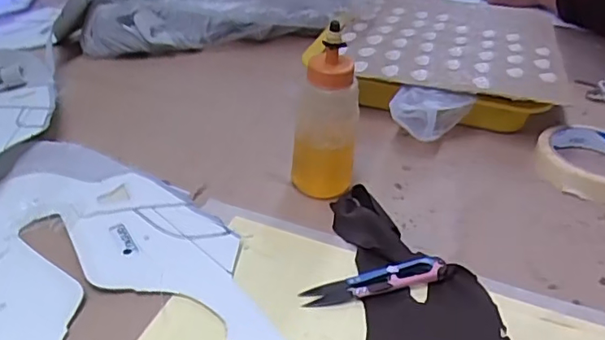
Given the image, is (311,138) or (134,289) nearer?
(134,289)

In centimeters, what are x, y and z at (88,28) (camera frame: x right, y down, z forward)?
(-24.7, -16.4, 64.4)

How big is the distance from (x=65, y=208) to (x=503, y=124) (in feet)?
1.318

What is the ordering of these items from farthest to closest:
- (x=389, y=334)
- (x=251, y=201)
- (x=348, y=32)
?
(x=348, y=32), (x=251, y=201), (x=389, y=334)

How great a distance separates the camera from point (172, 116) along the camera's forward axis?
0.545 meters

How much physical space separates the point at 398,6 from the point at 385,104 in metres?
0.205

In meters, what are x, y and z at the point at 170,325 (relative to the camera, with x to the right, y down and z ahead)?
(-0.081, 0.096, 0.342)

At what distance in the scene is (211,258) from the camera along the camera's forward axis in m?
0.387

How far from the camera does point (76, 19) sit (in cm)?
63.6

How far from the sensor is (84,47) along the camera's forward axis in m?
0.649

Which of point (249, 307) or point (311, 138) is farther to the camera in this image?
point (311, 138)

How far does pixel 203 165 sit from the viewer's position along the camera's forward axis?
1.602 ft

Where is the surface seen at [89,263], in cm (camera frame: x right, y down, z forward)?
(-14.4, 6.3, 37.7)

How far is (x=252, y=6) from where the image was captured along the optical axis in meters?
0.653

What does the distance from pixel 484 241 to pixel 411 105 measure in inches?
5.66

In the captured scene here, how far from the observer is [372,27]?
2.120 ft

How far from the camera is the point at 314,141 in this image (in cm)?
42.7

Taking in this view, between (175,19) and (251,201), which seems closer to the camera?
(251,201)

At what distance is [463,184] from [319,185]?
125 millimetres

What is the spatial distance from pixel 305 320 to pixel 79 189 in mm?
208

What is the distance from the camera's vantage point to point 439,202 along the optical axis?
45.4cm

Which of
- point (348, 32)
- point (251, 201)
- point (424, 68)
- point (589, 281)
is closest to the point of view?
point (589, 281)

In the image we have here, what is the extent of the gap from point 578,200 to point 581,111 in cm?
16.8
